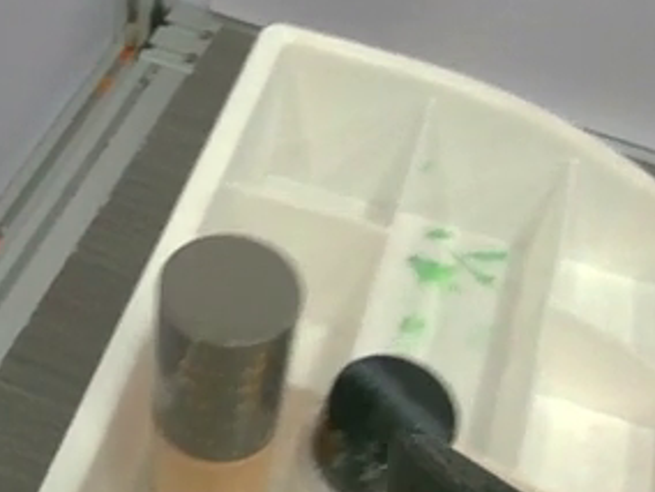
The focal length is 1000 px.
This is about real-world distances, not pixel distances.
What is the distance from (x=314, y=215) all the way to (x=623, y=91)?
484mm

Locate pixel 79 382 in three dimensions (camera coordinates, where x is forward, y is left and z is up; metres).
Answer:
(0.544, 0.140, -0.076)

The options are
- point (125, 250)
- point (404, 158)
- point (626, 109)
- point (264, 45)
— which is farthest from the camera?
point (626, 109)

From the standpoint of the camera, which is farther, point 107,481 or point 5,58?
point 5,58

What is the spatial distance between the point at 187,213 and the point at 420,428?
0.104m

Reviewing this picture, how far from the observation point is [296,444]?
0.796 ft

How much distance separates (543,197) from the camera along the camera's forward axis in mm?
360

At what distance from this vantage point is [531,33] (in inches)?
28.42

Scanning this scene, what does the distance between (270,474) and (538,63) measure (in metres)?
0.545

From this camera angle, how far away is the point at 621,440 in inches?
13.14

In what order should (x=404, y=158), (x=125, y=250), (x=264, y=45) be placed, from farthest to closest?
(x=125, y=250), (x=404, y=158), (x=264, y=45)

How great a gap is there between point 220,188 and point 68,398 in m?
0.281

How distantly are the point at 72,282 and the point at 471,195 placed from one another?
30.2 centimetres

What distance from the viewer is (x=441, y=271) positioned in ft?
1.203

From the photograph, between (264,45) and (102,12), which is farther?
(102,12)

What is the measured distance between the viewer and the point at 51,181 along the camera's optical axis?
26.45 inches

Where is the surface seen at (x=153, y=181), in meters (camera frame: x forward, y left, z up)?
(0.651, 0.116, 0.042)

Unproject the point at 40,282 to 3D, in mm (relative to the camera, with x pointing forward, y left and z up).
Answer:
(589, 175, -22)

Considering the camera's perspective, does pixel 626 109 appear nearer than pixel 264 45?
No

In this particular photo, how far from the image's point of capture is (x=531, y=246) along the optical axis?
35.6cm

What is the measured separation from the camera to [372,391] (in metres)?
0.222

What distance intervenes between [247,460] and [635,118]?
0.580 metres

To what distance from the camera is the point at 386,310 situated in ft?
1.148
